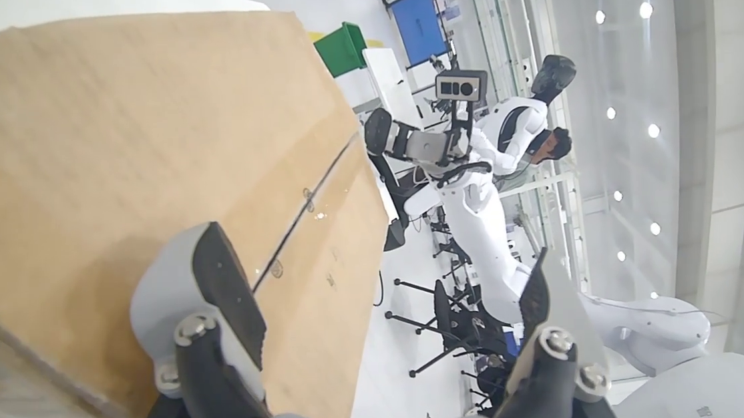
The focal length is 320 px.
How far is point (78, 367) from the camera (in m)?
0.084
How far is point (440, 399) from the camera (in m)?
3.144
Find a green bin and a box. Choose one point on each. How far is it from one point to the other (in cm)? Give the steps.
Green bin: pixel (339, 49), depth ≈ 176.7 cm
Box: pixel (90, 139), depth ≈ 10.1 cm
Gap in the image plane ≈ 101.7 cm
Depth gap = 176.7 − 10.1 = 166.6 cm
Total distance = √(gap in the image plane² + depth gap²) = √(101.7² + 166.6²) = 195.2 cm
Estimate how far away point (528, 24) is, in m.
5.215
